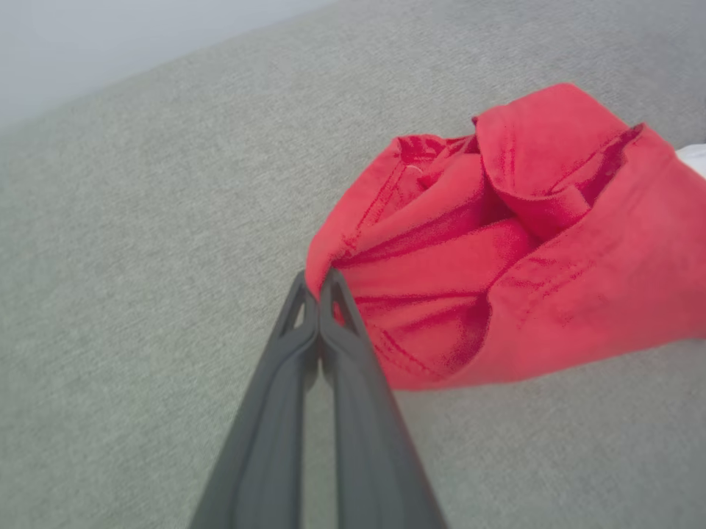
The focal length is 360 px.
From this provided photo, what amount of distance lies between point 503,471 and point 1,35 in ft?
1.825

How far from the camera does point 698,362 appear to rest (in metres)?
0.201

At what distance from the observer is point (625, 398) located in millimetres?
191

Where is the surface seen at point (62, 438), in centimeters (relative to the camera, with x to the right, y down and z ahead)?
(-14.1, 8.5, 16.6)

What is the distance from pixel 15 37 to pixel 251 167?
1.114ft

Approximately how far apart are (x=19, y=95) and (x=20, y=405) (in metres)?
0.392

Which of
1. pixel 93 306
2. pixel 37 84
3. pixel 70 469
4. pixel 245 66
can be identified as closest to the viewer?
pixel 70 469

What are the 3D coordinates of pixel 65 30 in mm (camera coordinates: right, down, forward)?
(-305, -250, 349)

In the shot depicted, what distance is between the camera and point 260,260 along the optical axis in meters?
0.206

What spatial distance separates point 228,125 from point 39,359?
184 millimetres

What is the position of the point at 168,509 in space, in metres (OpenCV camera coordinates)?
(-0.083, 0.110, 0.158)

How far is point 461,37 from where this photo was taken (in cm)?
29.8

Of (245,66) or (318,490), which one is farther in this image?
(245,66)

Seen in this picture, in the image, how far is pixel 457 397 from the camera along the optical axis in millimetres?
182

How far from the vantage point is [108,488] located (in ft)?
0.523

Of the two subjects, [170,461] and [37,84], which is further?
[37,84]

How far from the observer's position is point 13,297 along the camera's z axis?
0.640ft

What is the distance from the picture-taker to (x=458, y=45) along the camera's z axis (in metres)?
0.293

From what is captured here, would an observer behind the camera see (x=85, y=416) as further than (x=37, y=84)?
No

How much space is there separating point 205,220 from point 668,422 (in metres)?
0.278

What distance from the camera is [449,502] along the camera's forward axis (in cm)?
16.8

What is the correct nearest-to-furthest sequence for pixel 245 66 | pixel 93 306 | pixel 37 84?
pixel 93 306
pixel 245 66
pixel 37 84

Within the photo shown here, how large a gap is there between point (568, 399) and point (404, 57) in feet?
0.865
